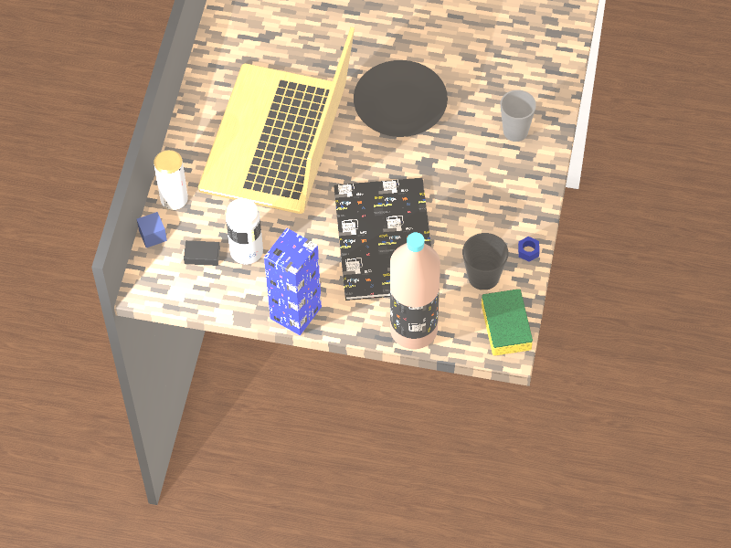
Can you tell how far the sponge at pixel (506, 321) is from the camera?
Answer: 3.80 meters.
How far does the camera sit from the can at pixel (171, 179)?
Answer: 3.88 meters.
What is the depth value of the book at pixel (376, 230)?
Answer: 3.93 meters.
How much farther off is point (56, 266) than point (407, 358)?
Answer: 1.11 meters.
Of the two, point (515, 342) and point (103, 501), which is closest to the camera?
Answer: Point (515, 342).
Looking at this photo, what's the depth of point (429, 96)?
Answer: 4.09 meters.
